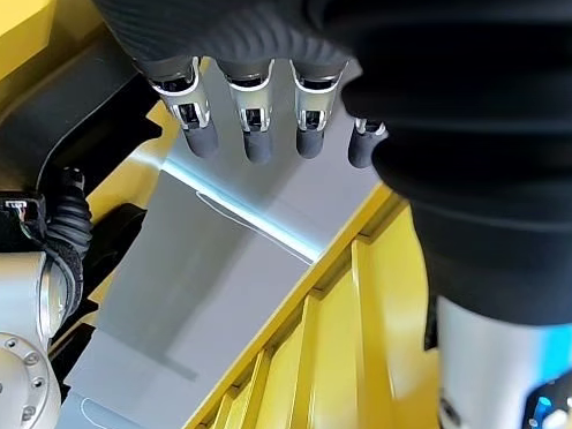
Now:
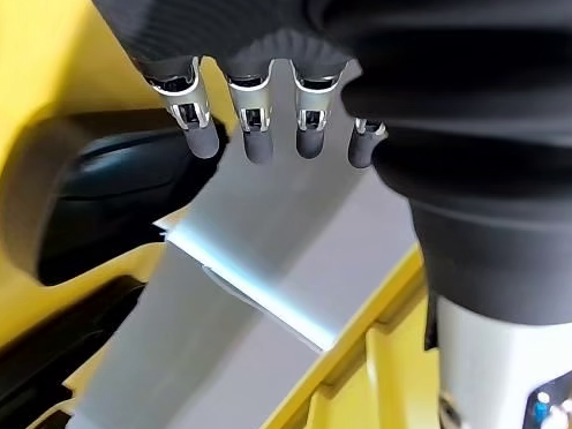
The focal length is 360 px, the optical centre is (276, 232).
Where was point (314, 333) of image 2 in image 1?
[303, 247]
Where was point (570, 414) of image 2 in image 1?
on the gripper
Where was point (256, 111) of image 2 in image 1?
on the gripper
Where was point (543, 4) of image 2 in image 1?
on the gripper
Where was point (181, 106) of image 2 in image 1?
on the gripper
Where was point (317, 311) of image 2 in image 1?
[308, 227]
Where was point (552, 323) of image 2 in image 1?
on the gripper
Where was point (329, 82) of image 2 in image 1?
on the gripper
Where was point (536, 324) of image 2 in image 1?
on the gripper
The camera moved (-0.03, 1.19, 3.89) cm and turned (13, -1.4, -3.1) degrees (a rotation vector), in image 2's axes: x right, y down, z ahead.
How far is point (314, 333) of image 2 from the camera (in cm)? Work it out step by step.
Same point in image 1: (303, 247)
Lens distortion: small
With the camera's turn undone = (303, 247) rotated by (-13, 1.4, 3.1) degrees = (310, 333)
Shift in x = 310 - 314 = -4 px, too small to triangulate
Depth ≈ 101.9 cm
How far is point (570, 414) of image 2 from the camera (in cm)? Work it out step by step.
Same point in image 1: it moves with the camera, so can't triangulate
Depth ≈ 7.1 cm
